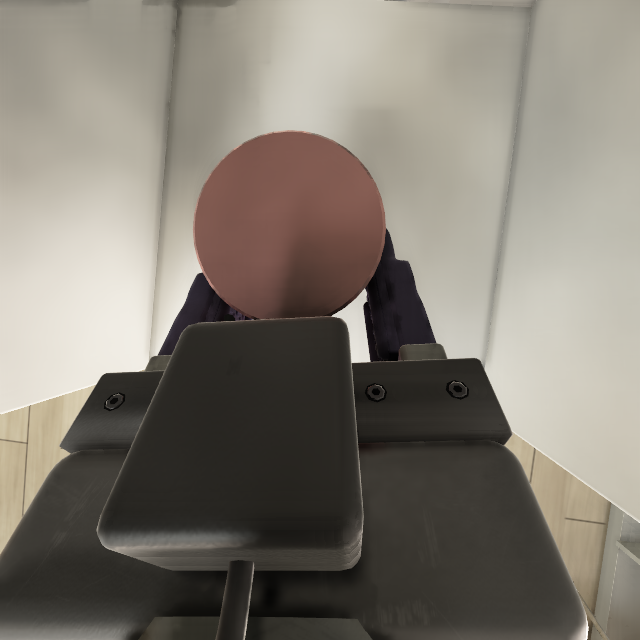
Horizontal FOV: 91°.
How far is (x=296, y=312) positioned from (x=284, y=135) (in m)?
0.053

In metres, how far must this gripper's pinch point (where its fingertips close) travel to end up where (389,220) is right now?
0.113

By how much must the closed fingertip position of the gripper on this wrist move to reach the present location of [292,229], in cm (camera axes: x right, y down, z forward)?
(-0.2, 0.5, -6.2)

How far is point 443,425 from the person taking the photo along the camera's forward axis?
6.3 cm

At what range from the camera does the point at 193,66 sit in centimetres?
24.5

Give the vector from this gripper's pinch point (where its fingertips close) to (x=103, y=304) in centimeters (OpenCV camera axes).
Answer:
(-13.4, 2.2, 4.6)

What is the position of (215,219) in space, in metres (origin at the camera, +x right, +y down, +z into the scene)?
(-0.032, -0.031, 0.095)

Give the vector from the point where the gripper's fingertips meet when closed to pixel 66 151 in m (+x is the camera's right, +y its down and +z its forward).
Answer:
(-0.127, -0.057, 0.009)

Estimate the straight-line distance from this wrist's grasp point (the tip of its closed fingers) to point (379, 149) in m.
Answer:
0.139

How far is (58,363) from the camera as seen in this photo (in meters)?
0.173

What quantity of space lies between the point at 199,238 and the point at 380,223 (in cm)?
5.5

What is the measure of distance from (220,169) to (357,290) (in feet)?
0.181

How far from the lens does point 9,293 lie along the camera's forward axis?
0.143 meters

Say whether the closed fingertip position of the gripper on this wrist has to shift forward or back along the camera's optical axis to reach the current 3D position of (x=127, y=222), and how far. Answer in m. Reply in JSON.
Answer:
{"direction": "forward", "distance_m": 0.060}

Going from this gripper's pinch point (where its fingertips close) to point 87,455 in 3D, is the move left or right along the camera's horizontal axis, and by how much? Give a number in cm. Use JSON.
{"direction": "left", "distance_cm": 4.2}

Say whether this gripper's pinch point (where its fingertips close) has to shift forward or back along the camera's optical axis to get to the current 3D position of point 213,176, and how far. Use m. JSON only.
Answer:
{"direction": "back", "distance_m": 0.061}

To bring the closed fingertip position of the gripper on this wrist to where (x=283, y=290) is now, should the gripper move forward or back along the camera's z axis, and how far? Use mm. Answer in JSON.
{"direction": "back", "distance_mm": 61}

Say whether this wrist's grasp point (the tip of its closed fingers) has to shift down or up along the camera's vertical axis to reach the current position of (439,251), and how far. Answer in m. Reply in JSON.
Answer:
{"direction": "up", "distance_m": 0.020}

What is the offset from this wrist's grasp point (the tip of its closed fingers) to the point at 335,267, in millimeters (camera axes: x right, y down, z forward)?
(11, 16, -62)

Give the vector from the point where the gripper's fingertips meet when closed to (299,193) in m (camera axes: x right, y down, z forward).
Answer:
(0.000, -0.006, -0.062)
